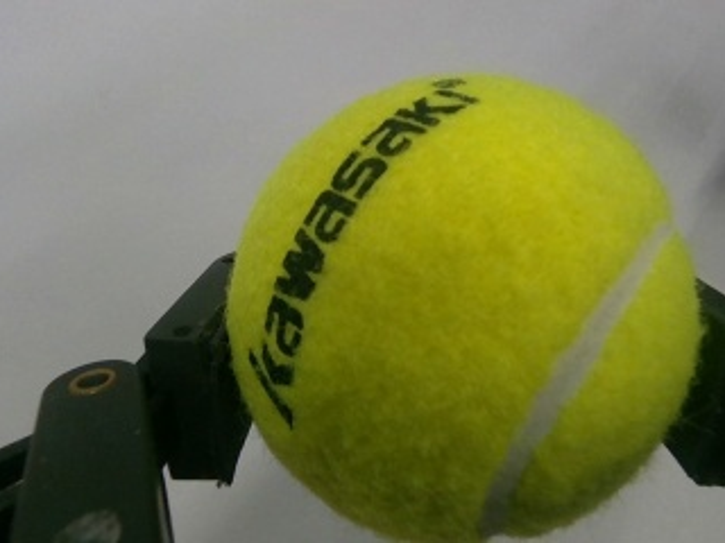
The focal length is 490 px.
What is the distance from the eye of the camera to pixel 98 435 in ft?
0.19

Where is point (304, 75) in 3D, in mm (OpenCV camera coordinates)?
(-26, -90, 226)

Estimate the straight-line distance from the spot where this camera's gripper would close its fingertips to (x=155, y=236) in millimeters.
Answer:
121

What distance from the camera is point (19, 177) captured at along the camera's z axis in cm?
18.6

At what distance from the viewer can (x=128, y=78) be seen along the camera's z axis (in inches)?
8.23

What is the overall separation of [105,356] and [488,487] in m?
0.16

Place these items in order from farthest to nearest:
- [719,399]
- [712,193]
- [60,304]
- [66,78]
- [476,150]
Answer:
[712,193] > [66,78] > [60,304] > [719,399] > [476,150]

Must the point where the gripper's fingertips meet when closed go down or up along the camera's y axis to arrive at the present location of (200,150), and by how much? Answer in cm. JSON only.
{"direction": "up", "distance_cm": 5.1}

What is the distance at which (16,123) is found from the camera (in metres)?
0.19

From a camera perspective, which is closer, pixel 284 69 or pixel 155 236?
pixel 155 236

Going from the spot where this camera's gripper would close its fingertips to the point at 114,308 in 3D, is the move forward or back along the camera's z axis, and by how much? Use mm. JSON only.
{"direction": "forward", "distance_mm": 64}

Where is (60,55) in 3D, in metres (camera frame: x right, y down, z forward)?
(-0.124, -0.089, 0.207)

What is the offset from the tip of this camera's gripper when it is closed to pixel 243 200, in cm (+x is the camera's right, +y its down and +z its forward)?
(-6.2, -3.1, 8.8)

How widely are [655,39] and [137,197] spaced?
29.7 cm

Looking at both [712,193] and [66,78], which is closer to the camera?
[66,78]

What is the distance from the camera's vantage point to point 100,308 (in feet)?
0.57

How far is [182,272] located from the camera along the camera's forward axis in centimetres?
18.4

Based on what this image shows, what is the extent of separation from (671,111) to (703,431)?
0.25 m

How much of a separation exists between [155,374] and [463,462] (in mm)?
49

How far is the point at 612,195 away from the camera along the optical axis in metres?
0.04

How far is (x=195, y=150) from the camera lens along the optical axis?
0.665 feet

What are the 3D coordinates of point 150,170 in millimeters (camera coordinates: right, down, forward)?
(-83, -40, 196)

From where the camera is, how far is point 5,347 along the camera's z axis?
0.17 meters

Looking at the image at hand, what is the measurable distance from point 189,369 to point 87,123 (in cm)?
17.0

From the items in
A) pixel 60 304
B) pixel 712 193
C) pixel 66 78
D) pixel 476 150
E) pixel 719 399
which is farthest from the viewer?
pixel 712 193

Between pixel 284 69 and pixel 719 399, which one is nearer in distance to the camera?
pixel 719 399

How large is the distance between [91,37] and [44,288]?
0.370 feet
